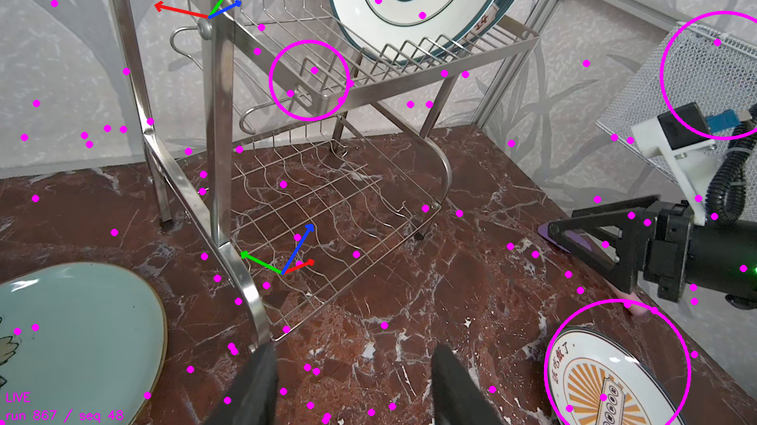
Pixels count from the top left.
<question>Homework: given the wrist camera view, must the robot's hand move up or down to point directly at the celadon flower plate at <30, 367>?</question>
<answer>down</answer>
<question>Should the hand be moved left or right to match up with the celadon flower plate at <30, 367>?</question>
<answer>left</answer>
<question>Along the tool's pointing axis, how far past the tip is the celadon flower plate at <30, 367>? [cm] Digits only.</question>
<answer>13.9</answer>
